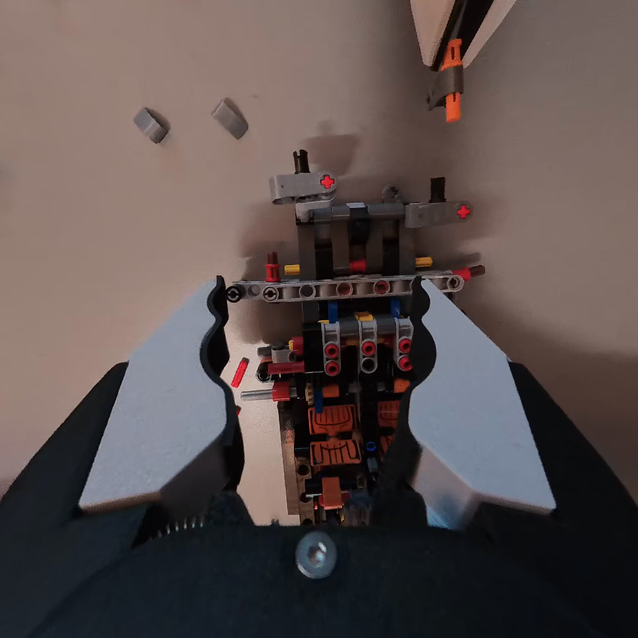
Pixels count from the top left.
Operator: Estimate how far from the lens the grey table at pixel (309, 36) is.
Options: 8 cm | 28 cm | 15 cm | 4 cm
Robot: 15 cm
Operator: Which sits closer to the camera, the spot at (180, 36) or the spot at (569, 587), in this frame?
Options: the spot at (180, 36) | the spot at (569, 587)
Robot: the spot at (569, 587)
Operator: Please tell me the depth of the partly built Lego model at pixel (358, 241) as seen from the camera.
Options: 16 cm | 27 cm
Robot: 16 cm
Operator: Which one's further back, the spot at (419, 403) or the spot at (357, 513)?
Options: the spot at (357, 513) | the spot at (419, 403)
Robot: the spot at (357, 513)
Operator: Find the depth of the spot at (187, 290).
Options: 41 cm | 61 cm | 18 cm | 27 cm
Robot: 18 cm
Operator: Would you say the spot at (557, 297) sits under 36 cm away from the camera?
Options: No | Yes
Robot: Yes
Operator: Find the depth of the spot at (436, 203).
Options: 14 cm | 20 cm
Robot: 14 cm
